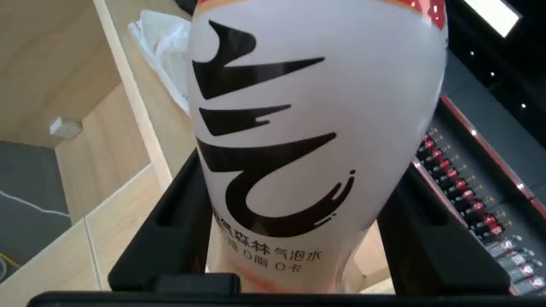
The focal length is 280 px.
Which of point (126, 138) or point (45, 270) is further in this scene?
point (126, 138)

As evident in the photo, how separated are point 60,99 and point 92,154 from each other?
235 mm

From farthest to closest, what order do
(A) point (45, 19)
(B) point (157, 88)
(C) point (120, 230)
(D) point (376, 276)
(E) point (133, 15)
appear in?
(A) point (45, 19) → (D) point (376, 276) → (E) point (133, 15) → (B) point (157, 88) → (C) point (120, 230)

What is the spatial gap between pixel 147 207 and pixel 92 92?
3.361 feet

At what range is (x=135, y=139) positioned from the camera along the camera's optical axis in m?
1.029

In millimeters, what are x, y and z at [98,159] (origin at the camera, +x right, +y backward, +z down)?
(-677, -1093, 28)

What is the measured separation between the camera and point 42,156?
1.182m

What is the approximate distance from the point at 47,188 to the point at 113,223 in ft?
3.493

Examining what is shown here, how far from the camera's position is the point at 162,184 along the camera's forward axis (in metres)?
0.298

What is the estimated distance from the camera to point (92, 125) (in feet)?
3.855

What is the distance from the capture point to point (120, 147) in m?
1.053

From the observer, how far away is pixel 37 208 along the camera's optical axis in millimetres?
1054

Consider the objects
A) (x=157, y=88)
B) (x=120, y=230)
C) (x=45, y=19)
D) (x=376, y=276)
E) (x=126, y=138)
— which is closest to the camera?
(x=120, y=230)

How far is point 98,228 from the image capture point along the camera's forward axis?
13.59 inches

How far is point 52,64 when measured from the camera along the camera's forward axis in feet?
3.094

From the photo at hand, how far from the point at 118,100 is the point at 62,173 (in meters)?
0.409

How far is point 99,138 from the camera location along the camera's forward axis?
1.138 meters

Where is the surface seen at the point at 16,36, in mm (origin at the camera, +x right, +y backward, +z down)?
(-758, -833, -346)

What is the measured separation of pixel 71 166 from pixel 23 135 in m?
0.214

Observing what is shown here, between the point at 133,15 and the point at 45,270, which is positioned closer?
the point at 45,270

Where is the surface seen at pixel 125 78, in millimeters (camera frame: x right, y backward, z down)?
(-187, -359, -96)

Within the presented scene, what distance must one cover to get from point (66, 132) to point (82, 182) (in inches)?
8.92
